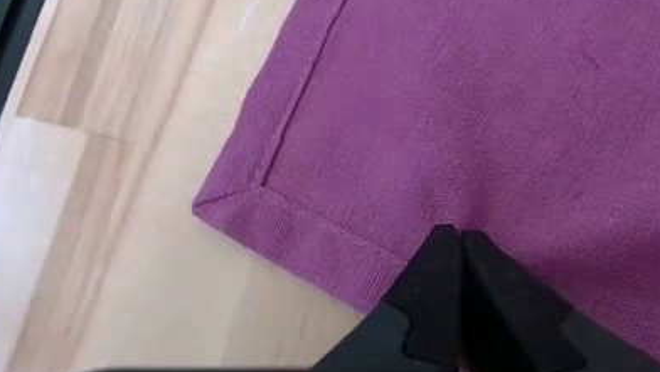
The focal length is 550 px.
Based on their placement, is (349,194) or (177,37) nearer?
(349,194)

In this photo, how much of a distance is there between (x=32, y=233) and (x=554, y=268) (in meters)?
0.13

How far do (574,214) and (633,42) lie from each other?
35mm

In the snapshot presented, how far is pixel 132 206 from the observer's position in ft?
0.45

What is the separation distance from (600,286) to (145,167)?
10.5 centimetres

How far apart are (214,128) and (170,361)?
53 mm

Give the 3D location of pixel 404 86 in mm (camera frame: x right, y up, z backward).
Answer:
(16, 21, -113)

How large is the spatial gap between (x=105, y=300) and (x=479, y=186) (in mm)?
91

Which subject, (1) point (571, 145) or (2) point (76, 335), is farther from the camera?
(2) point (76, 335)

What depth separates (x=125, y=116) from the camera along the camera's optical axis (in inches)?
5.64

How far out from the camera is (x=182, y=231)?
133mm

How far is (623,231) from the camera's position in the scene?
8.9 centimetres

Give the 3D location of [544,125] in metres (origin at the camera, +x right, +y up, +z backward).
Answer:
(0.041, 0.012, -0.100)

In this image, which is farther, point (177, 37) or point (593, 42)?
point (177, 37)

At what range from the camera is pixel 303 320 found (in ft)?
0.38

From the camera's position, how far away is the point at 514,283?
0.08m

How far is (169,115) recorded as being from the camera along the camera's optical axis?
0.14m

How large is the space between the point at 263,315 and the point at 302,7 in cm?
7.0

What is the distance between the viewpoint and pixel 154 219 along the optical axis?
0.443 ft

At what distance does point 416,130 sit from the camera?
0.11 metres

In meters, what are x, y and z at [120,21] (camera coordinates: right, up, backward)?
(-0.054, 0.044, -0.150)
